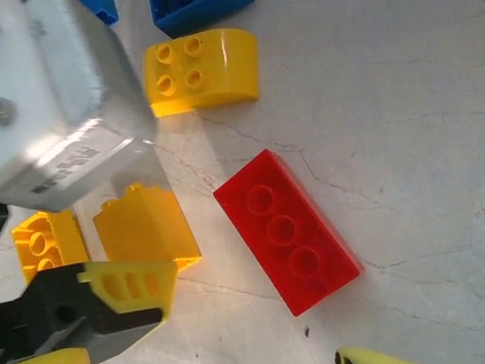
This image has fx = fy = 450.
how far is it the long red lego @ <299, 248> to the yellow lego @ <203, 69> 3.8 inches
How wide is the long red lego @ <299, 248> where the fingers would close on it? 1.3 inches
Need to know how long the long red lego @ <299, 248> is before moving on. 2.5 inches
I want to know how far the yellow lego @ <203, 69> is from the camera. 8.4 inches
